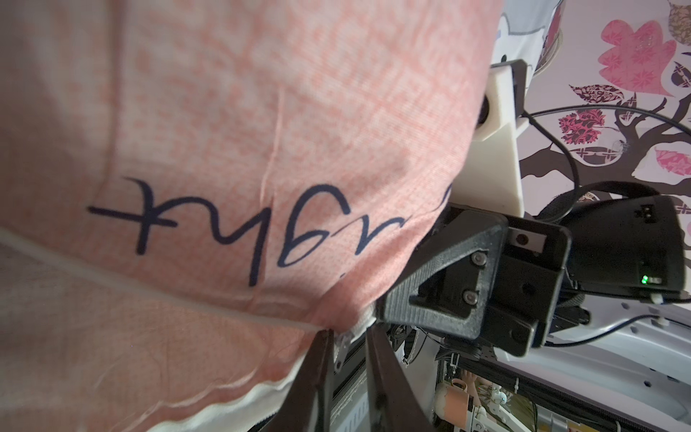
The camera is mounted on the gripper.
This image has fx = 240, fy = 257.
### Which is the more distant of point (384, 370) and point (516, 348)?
point (516, 348)

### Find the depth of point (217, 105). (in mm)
48

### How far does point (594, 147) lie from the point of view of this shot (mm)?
477

